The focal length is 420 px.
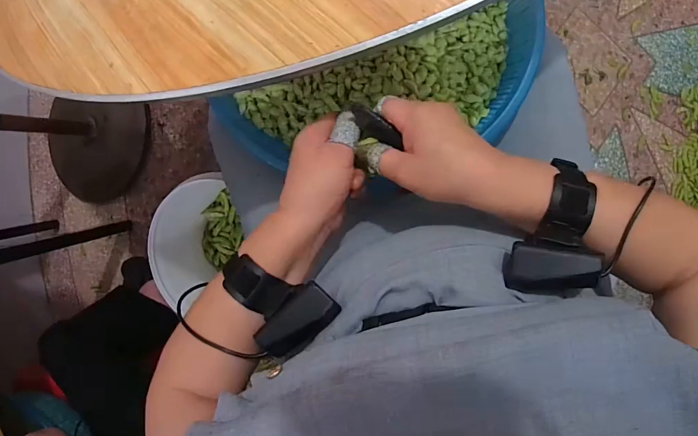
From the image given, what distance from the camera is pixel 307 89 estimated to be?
1.535 ft

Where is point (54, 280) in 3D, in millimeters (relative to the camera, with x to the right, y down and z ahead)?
(-1083, 280, 1256)

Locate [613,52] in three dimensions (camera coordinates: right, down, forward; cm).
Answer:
(73.6, -43.4, 92.6)

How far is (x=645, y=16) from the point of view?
2.916ft

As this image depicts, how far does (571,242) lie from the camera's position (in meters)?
0.275

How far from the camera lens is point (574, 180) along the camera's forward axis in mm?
268

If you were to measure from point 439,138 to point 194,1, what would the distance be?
22.9 centimetres

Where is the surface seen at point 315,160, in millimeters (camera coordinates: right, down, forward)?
(-27, -46, 340)

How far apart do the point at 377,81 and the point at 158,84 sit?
22.9 centimetres

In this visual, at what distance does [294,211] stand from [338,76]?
0.649 feet

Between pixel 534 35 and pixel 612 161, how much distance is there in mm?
772

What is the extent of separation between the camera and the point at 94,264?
1.231 meters

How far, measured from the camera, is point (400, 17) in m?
0.283

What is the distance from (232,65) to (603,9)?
1091 mm

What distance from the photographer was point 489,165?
287mm

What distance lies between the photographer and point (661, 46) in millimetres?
902

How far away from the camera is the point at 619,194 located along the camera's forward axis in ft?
0.857

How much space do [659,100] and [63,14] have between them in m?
1.343
